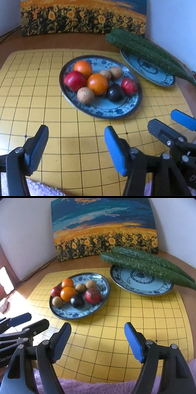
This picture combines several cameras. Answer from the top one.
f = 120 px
Input: How far off is the yellow grid mat at <28, 101> from whoever took this picture?
Output: 15.2 centimeters.
Input: What is the true 3D distance from the yellow grid mat at <28, 101> to point <71, 134>?
Output: 8.4 centimeters.
Input: Kindly provide the distance between the brown longan-like fruit at <85, 95> and point <94, 20>.
Output: 32.1 centimeters.
Input: Straight-line distance, point <33, 72> to point <42, 183>?
Output: 18.9 centimeters.
Input: Distance from point <75, 87> to point <91, 130>?
Output: 6.3 centimeters.
Input: i need the depth for point <71, 134>
Output: 14.2 centimeters.
